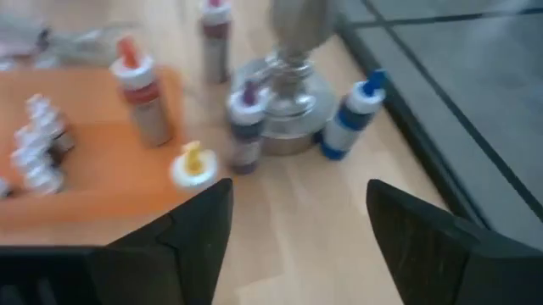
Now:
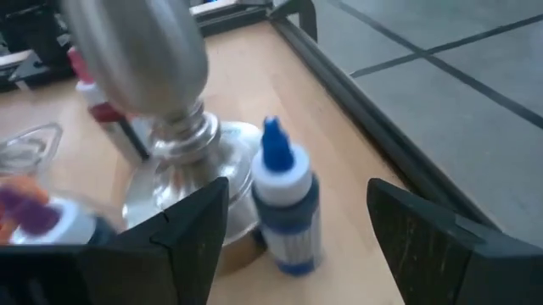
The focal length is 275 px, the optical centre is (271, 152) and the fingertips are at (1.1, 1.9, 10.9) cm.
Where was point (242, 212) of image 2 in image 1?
[309, 121]
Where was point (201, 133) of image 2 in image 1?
[301, 69]
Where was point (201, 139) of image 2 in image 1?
[299, 72]
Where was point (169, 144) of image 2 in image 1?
[280, 65]
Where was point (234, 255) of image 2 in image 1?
[300, 144]
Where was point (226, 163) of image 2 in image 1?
[303, 91]
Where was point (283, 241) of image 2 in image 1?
[346, 136]
